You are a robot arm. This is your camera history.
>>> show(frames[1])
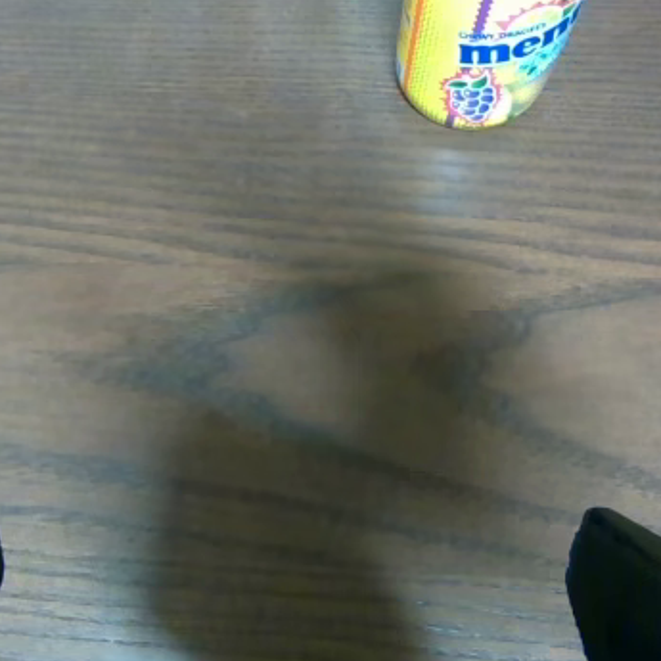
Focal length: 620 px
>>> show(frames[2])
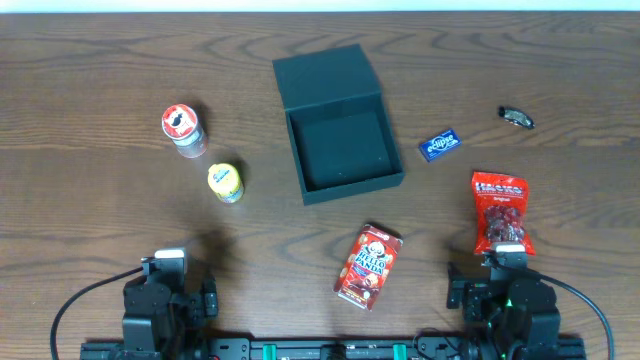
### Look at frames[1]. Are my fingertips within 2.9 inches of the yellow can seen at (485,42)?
Nope.

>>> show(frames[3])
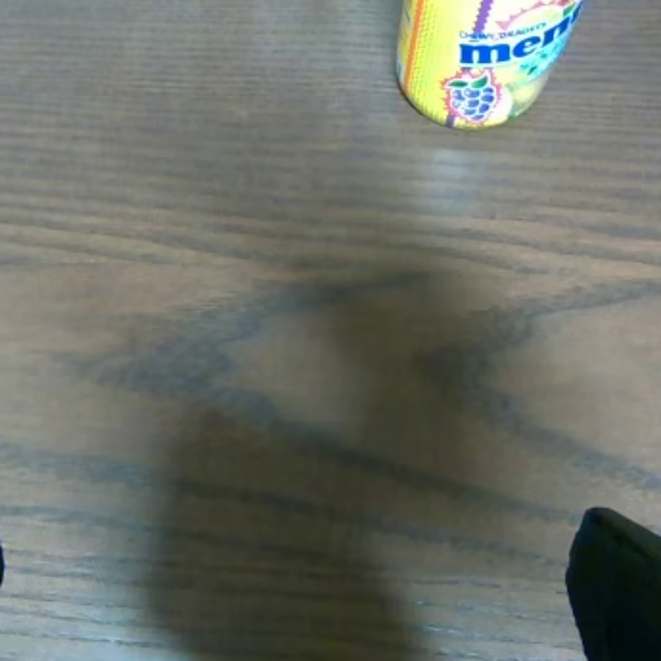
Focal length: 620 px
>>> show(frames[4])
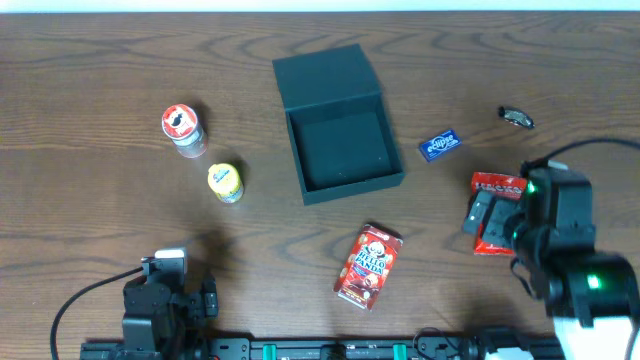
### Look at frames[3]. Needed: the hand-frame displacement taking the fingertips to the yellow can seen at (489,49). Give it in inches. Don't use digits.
Three inches right / two inches up / six inches forward.

